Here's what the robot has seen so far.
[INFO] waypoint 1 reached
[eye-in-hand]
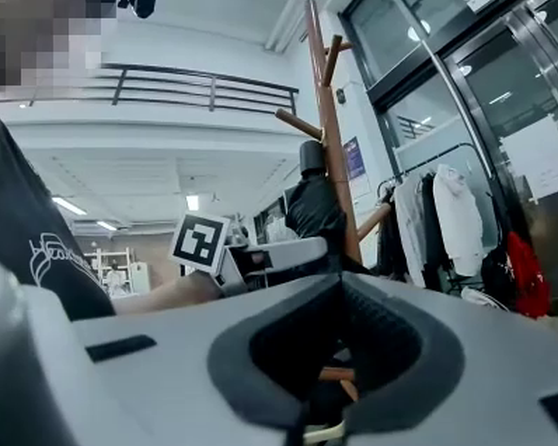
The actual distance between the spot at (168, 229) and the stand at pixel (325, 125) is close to 18.6 ft.
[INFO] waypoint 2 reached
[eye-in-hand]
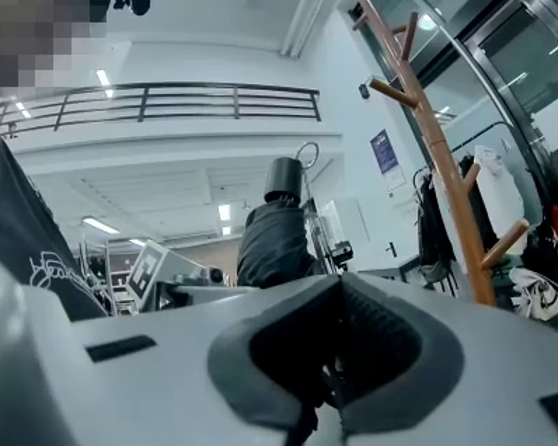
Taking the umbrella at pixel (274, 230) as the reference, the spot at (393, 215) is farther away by 5.9 ft.
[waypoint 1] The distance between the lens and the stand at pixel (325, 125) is 1.0 ft.
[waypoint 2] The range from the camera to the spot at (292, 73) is 9.9 ft.
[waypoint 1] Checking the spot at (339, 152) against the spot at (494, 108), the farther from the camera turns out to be the spot at (494, 108).
